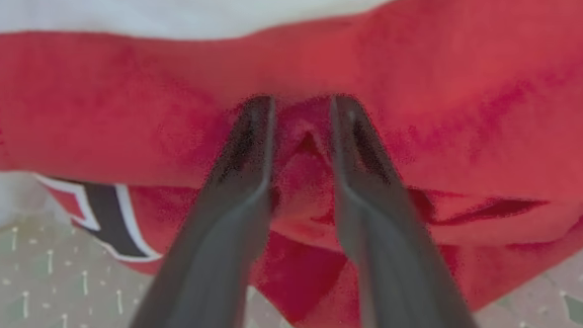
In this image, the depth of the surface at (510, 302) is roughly fourteen centimetres.
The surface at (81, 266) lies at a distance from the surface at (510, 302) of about twelve centimetres.
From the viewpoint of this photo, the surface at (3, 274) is twelve centimetres away.
